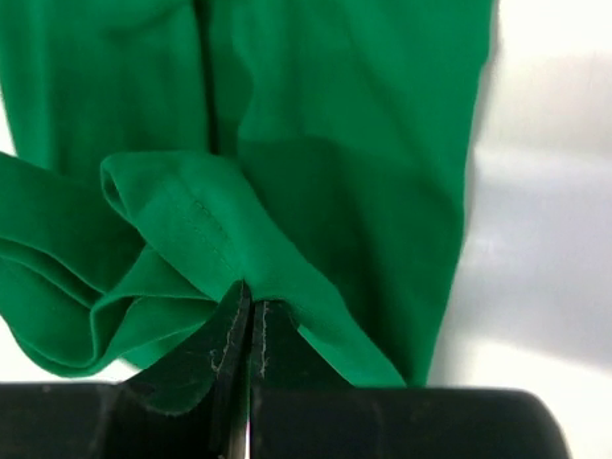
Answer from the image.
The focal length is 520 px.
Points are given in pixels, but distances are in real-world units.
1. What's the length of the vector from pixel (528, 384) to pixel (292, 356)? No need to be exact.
15cm.
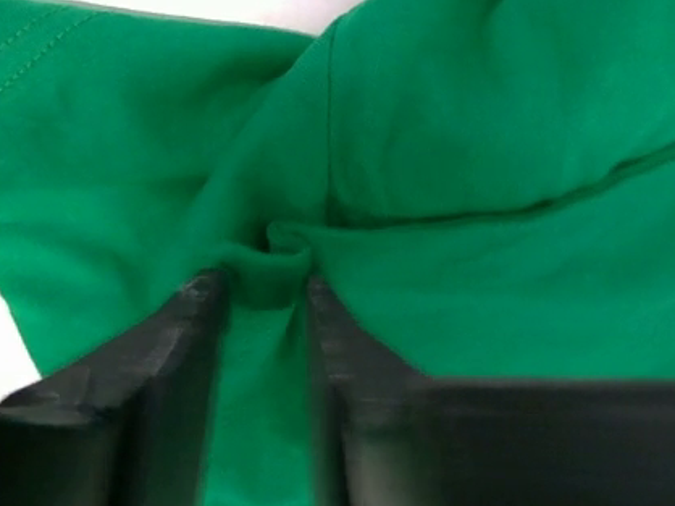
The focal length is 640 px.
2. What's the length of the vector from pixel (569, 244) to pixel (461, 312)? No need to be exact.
3cm.
